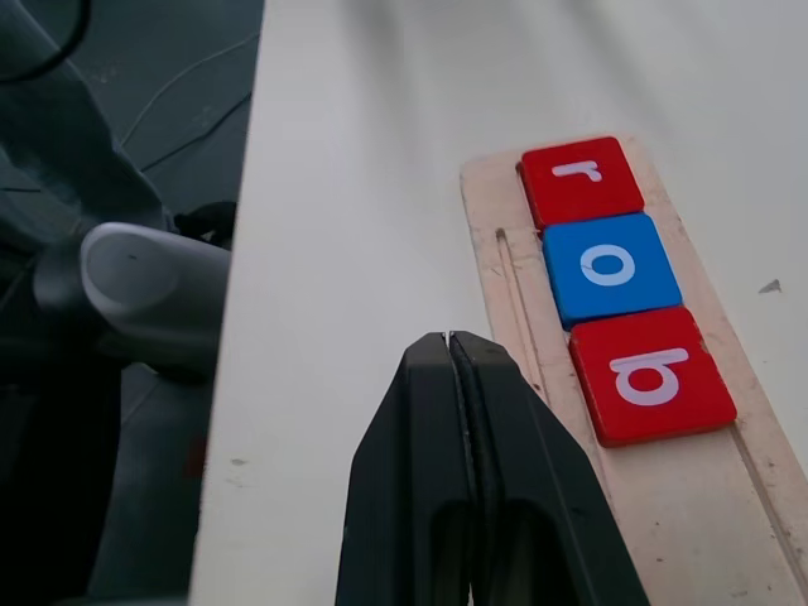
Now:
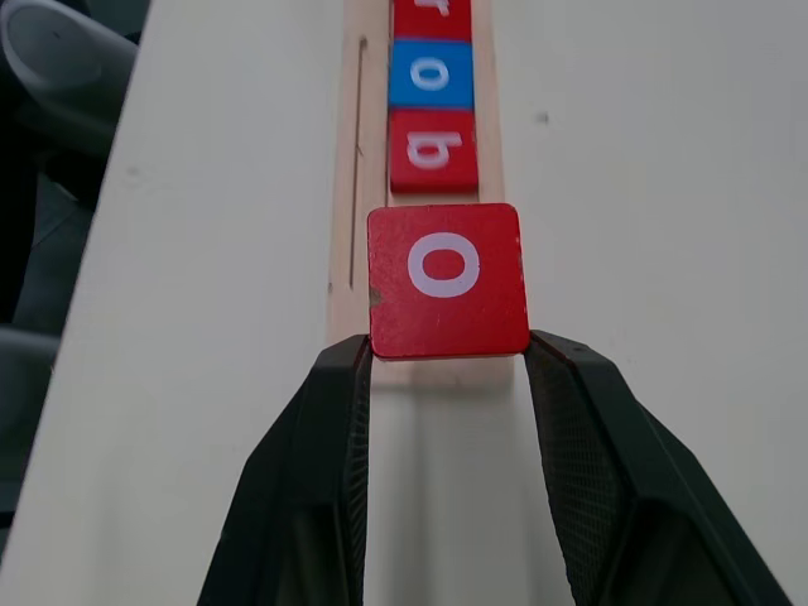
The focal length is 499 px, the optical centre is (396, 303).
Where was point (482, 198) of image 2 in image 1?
[747, 437]
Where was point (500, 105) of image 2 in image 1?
[707, 287]
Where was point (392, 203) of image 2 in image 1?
[608, 464]
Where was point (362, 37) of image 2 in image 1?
[498, 230]
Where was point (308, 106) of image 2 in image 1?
hidden
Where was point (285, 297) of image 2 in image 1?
out of view
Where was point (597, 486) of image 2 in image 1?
on the gripper
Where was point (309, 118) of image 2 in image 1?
hidden
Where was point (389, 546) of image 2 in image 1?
out of view
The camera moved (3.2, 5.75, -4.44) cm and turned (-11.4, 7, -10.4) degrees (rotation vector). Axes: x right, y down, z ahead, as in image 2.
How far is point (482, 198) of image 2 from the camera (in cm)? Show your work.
Match in image 1: (747, 437)
Lens distortion: small
With the camera's turn undone = (747, 437) rotated by (11.4, -7, 10.4) degrees = (633, 378)
Disparity in y = 378 - 198 = 180 px
Pixels from centre = 378 - 303 = 75 px
Depth = (focal length × move down - pixels from centre × move ahead) / disparity = (499 × 5.75 - 75 × (-4.44)) / 180 = (2869.25 - (-333)) / 180 = 3202.25 / 180 = 17.8 cm
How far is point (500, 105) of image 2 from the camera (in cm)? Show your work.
Match in image 1: (707, 287)
Lens distortion: small
With the camera's turn undone = (707, 287) rotated by (11.4, -7, 10.4) degrees = (639, 239)
Disparity in x = 639 - 500 = 139 px
Pixels from centre = 639 - 396 = 243 px
Depth = (focal length × move right - pixels from centre × move ahead) / disparity = (499 × 3.2 - 243 × (-4.44)) / 139 = (1596.8 - (-1078.92)) / 139 = 2675.72 / 139 = 19.2 cm
